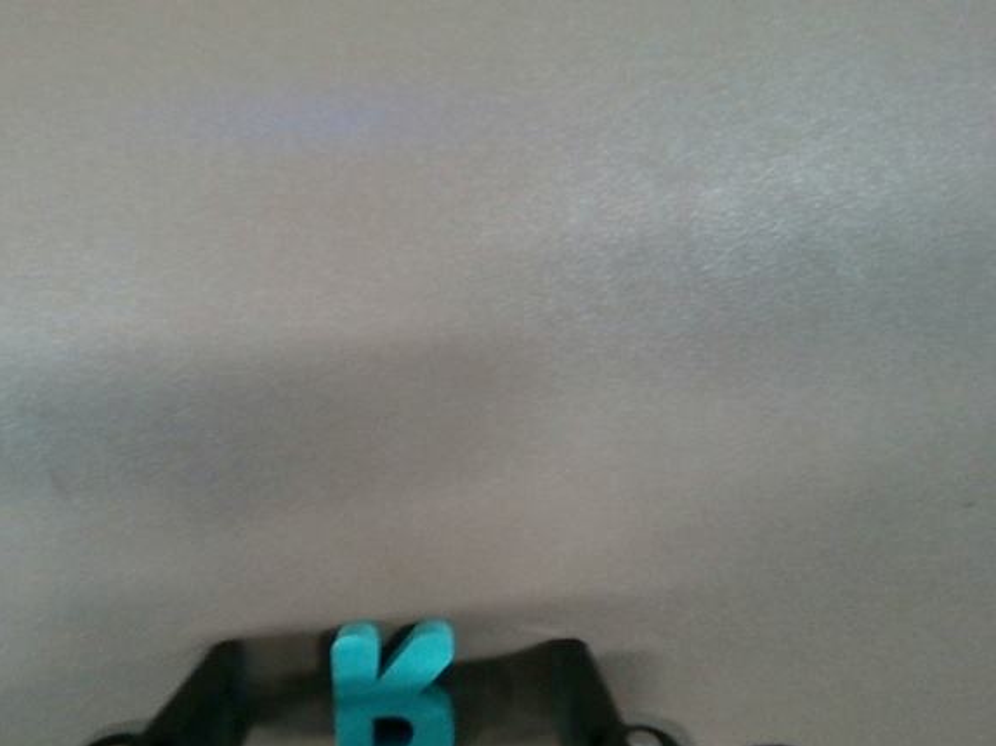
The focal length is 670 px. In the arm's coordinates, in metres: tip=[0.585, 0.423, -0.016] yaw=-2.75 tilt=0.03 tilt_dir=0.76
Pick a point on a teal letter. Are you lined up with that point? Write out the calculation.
Teal letter: at (396, 724)
Going straight down, the gripper lands at: (400, 663)
Error right in the picture: about 0.000 m
Error up in the picture: about -0.007 m
Picture right, in the arm's axes = (cos(yaw), sin(yaw)) = (cos(-2.75), sin(-2.75)) = (-0.924, -0.382)
Picture up, in the arm's axes = (-sin(yaw), cos(yaw)) = (0.382, -0.924)
Move = error right * picture right + error up * picture up = 0.000 * (-0.924, -0.382) + (-0.007) * (0.382, -0.924) = (-0.003, 0.006) m
Target = tip + move = (0.585, 0.423) + (-0.003, 0.006) = (0.582, 0.429) m
Length of the move = sqrt((-0.003)^2 + 0.006^2) = 0.007 m
Lined up (within 0.02 m)? 0.007 < 0.02, so yes
